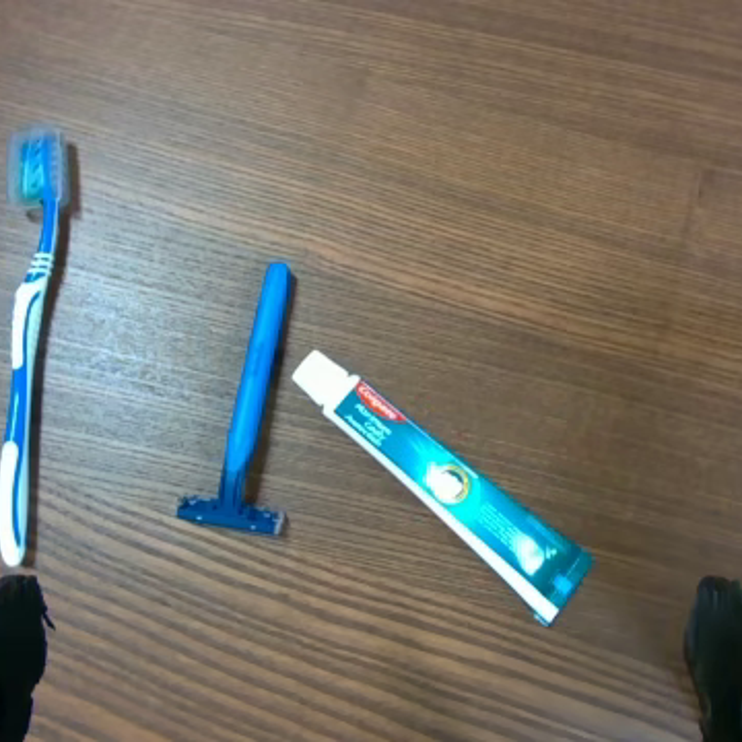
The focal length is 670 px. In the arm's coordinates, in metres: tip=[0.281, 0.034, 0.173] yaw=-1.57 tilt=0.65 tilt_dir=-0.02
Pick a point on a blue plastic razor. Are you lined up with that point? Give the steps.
Blue plastic razor: pixel (250, 402)
Spot straight below the gripper: (358, 540)
Error right in the image ≈ -0.045 m
Error up in the image ≈ 0.055 m
Image right, in the arm's axes = (cos(yaw), sin(yaw)) = (cos(-1.57), sin(-1.57)) = (0.001, -1.000)
Image up, in the arm's axes = (-sin(yaw), cos(yaw)) = (1.000, 0.001)
Move = error right * image right + error up * image up = -0.045 * (0.001, -1.000) + 0.055 * (1.000, 0.001) = (0.055, 0.045) m
New position = tip + move = (0.281, 0.034) + (0.055, 0.045) = (0.336, 0.079) m
Length of the move = sqrt(0.055^2 + 0.045^2) = 0.071 m
Lined up (within 0.02 m)? 0.071 >= 0.02, so no
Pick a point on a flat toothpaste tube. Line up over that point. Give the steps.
Flat toothpaste tube: pixel (435, 489)
Spot straight below the gripper: (358, 540)
Error right in the image ≈ 0.030 m
Error up in the image ≈ 0.021 m
Image right, in the arm's axes = (cos(yaw), sin(yaw)) = (cos(-1.57), sin(-1.57)) = (0.001, -1.000)
Image up, in the arm's axes = (-sin(yaw), cos(yaw)) = (1.000, 0.001)
Move = error right * image right + error up * image up = 0.030 * (0.001, -1.000) + 0.021 * (1.000, 0.001) = (0.021, -0.030) m
New position = tip + move = (0.281, 0.034) + (0.021, -0.030) = (0.302, 0.004) m
Length of the move = sqrt(0.021^2 + (-0.030)^2) = 0.037 m
Lined up already (within 0.02 m)? 0.037 >= 0.02, so no
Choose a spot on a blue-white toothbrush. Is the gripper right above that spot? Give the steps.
Blue-white toothbrush: pixel (21, 353)
Spot straight below the gripper: (358, 540)
Error right in the image ≈ -0.143 m
Error up in the image ≈ 0.075 m
Image right, in the arm's axes = (cos(yaw), sin(yaw)) = (cos(-1.57), sin(-1.57)) = (0.001, -1.000)
Image up, in the arm's axes = (-sin(yaw), cos(yaw)) = (1.000, 0.001)
Move = error right * image right + error up * image up = -0.143 * (0.001, -1.000) + 0.075 * (1.000, 0.001) = (0.075, 0.143) m
New position = tip + move = (0.281, 0.034) + (0.075, 0.143) = (0.356, 0.177) m
Length of the move = sqrt(0.075^2 + 0.143^2) = 0.161 m
Lined up (within 0.02 m)? 0.161 >= 0.02, so no
